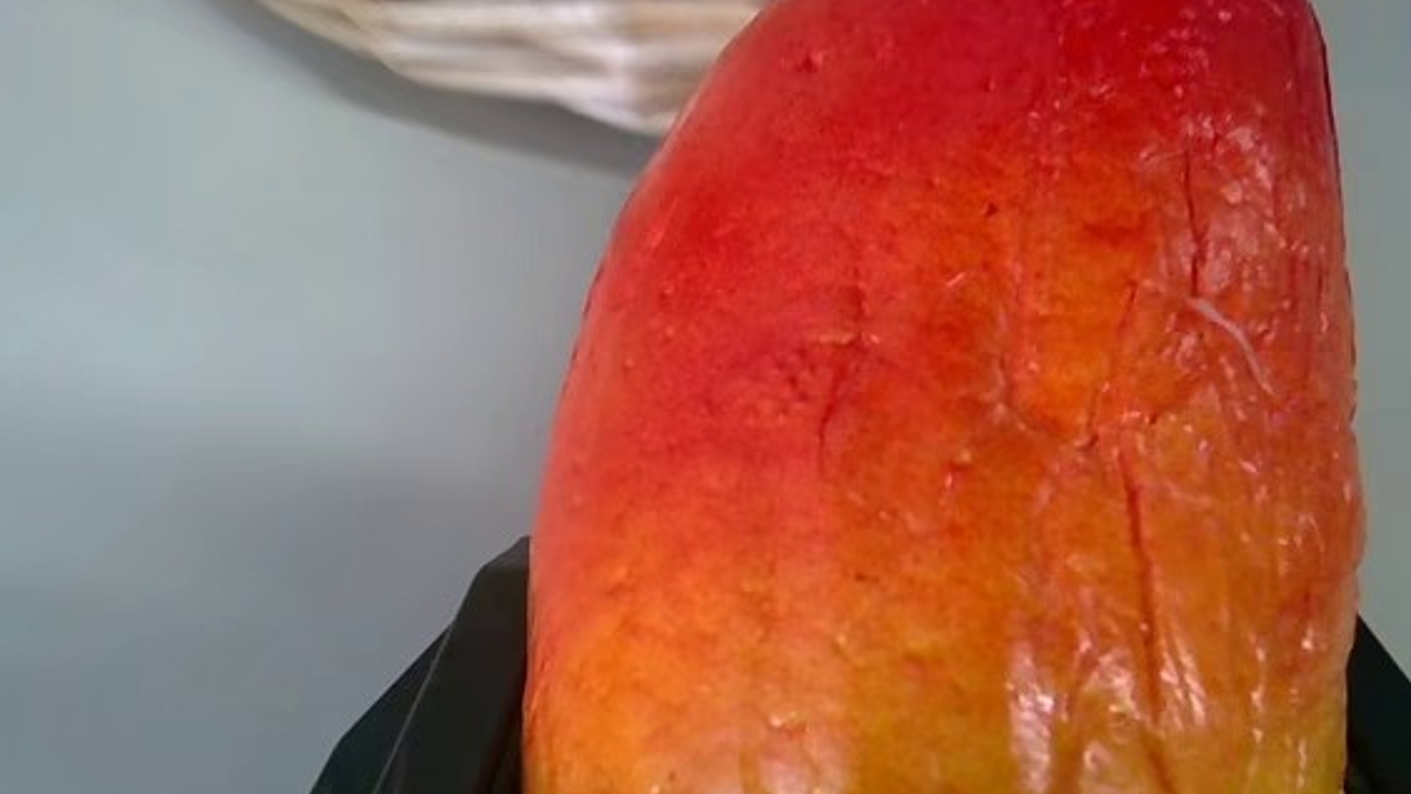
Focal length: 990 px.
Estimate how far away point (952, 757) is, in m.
0.052
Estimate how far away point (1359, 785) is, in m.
0.062
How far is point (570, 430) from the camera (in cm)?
6.5
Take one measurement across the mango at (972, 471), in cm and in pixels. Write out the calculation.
Real size ≈ 5.2 cm
Edges: (545, 471), (1359, 471)
Size in the image = 1359 - 545 = 814 px
